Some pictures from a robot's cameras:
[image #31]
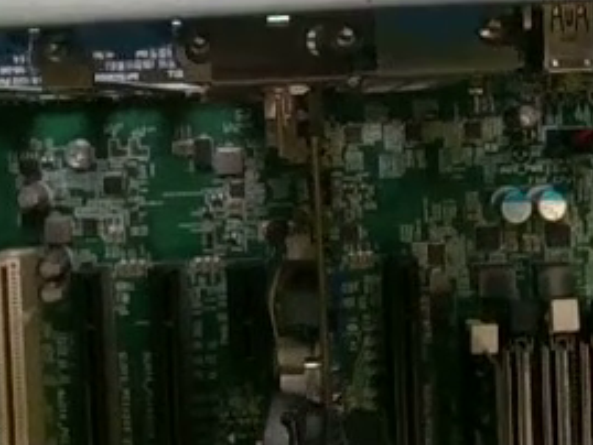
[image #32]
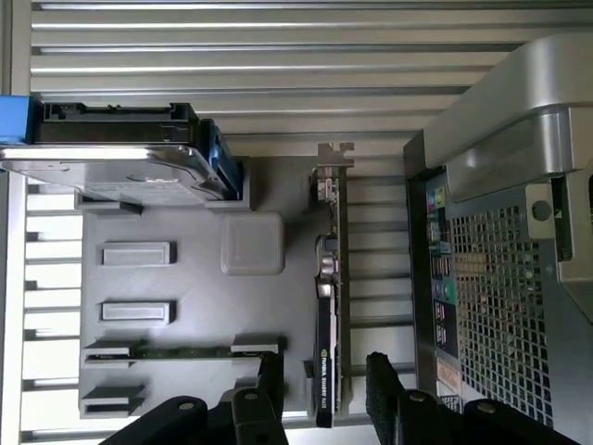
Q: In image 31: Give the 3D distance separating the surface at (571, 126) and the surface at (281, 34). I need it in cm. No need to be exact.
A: They're about 13 centimeters apart.
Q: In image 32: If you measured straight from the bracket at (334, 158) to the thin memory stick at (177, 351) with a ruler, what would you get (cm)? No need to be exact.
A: approx 20 centimeters
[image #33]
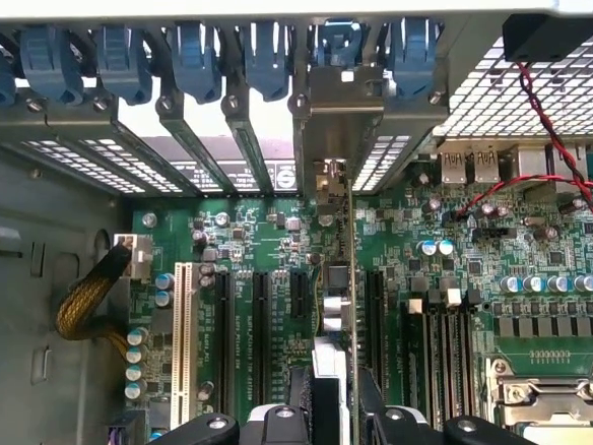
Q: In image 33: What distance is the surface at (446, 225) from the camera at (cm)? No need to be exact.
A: The surface at (446, 225) sits about 23 centimeters away.
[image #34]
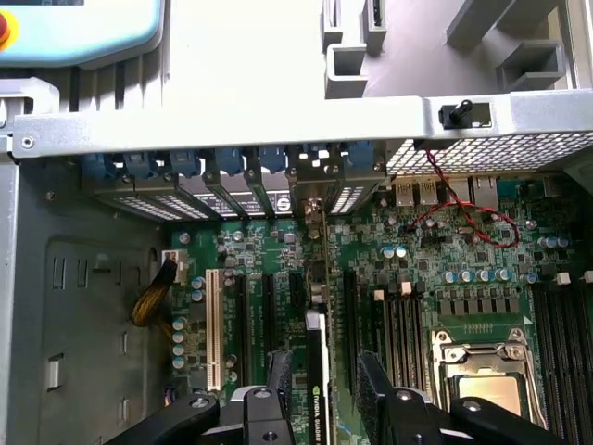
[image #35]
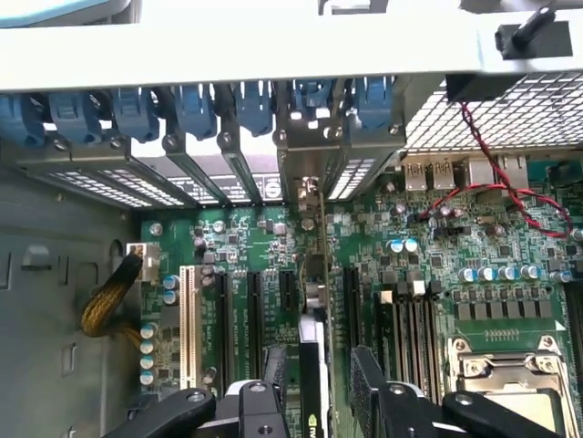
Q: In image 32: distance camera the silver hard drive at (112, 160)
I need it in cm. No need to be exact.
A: That's 16 centimeters.
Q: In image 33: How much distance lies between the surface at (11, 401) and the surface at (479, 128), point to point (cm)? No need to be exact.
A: That's roughly 22 centimeters.
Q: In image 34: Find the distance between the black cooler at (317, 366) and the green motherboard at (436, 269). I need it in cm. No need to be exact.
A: approx 13 centimeters
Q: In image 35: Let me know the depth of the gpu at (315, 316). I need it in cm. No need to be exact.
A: About 17 centimeters.
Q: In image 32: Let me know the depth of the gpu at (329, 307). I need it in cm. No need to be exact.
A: Maybe 22 centimeters.
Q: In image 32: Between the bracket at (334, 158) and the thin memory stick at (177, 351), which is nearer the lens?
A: The bracket is nearer the lens.
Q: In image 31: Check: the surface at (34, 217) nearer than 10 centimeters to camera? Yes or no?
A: no
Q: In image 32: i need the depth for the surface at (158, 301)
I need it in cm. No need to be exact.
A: 29 centimeters.
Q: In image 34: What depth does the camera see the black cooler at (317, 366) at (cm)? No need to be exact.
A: Its depth is about 20 centimeters.
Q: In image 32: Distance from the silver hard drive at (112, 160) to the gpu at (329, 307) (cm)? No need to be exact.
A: ~14 centimeters
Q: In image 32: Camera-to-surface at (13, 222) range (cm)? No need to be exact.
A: Approximately 30 centimeters.
